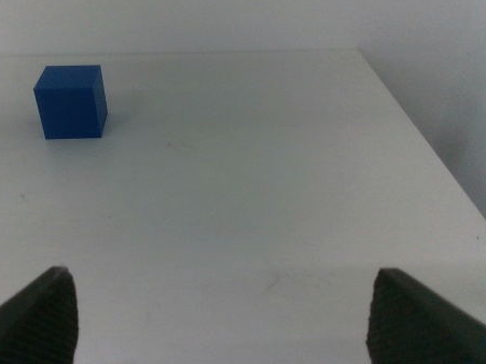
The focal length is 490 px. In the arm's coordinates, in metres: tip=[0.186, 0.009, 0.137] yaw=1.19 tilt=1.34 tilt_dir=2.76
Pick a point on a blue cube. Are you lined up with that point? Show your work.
Blue cube: at (68, 89)
Going straight down, the gripper lands: below the image
Gap right in the image ~ -0.123 m
Gap up in the image ~ 0.312 m
Image right, in the arm's axes = (cos(yaw), sin(yaw)) = (cos(1.19), sin(1.19)) = (0.372, 0.928)
Image up, in the arm's axes = (-sin(yaw), cos(yaw)) = (-0.928, 0.372)
Move = gap right * image right + gap up * image up = -0.123 * (0.372, 0.928) + 0.312 * (-0.928, 0.372) = (-0.335, 0.002) m
Goal = tip + move = (0.186, 0.009) + (-0.335, 0.002) = (-0.149, 0.011) m
Length of the move = sqrt((-0.335)**2 + 0.002**2) = 0.335 m
Lined up (within 0.02 m)? 0.335 >= 0.02, so no
